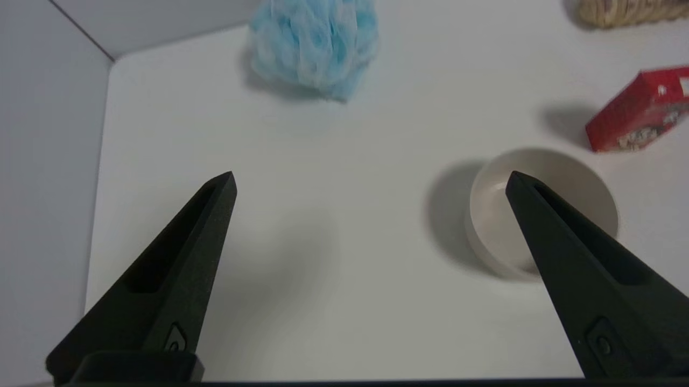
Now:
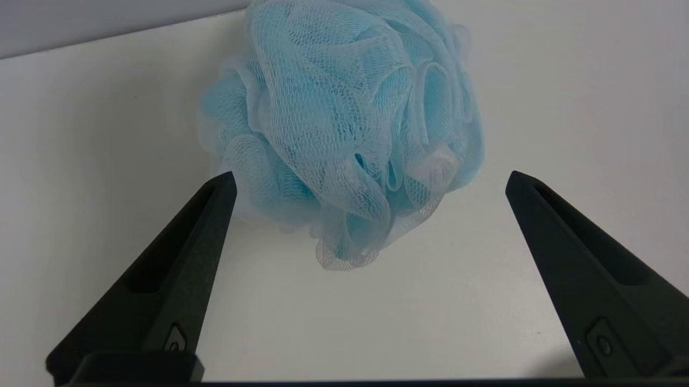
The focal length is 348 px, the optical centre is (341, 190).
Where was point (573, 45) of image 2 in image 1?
[451, 18]
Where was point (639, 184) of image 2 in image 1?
[498, 79]
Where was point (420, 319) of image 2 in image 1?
[366, 159]
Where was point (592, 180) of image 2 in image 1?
[469, 79]
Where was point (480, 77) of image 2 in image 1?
[399, 36]
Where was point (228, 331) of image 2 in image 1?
[244, 175]
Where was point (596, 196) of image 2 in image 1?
[472, 87]
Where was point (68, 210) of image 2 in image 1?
[156, 118]
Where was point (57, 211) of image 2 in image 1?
[150, 119]
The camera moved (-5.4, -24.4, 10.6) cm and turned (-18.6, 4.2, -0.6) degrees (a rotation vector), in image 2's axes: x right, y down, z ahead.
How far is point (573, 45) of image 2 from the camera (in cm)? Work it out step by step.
Same point in image 1: (451, 18)
Lens distortion: small
With the camera's turn undone = (451, 18) rotated by (18.6, -4.2, 0.6) degrees = (451, -148)
Disparity in y = -148 − 45 = -193 px
Pixels from centre = -148 − 190 = -338 px
Depth = (focal length × move down − pixels from centre × move ahead) ÷ disparity = (348 × (-24.4) − (-338) × 10.6) ÷ (-193) = (-8491.2 − (-3582.8)) ÷ (-193) = -4908.4 ÷ (-193) = 25.4 cm
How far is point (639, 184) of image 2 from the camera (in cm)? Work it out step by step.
Same point in image 1: (498, 79)
Lens distortion: small
With the camera's turn undone = (498, 79) rotated by (18.6, -4.2, 0.6) degrees = (494, -57)
Disparity in y = -57 − 184 = -241 px
Pixels from centre = -57 − 190 = -247 px
Depth = (focal length × move down − pixels from centre × move ahead) ÷ disparity = (348 × (-24.4) − (-247) × 10.6) ÷ (-241) = (-8491.2 − (-2618.2)) ÷ (-241) = -5873 ÷ (-241) = 24.4 cm
